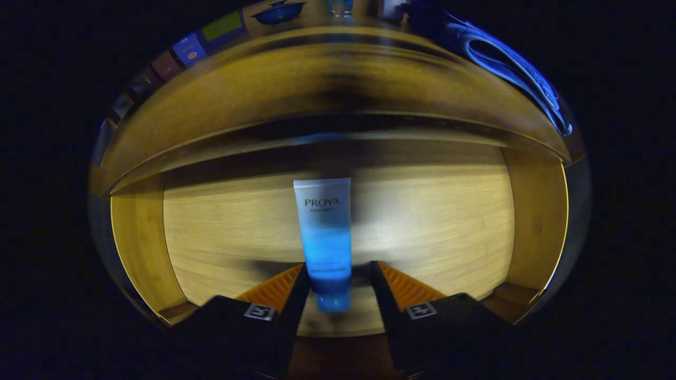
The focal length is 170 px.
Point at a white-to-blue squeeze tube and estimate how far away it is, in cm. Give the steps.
Location: (323, 221)
Endpoints: (302, 245), (350, 245)
Apparent size = 350 - 302 = 48 px
True size ≈ 3.3 cm
Distance = focal length * true size / apparent size = 170 * 3.3 / 48 = 11.7 cm
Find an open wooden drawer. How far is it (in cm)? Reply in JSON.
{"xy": [222, 232], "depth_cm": 14.7}
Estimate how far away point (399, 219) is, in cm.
14.9
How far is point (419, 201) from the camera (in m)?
0.151
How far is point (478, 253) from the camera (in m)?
0.144
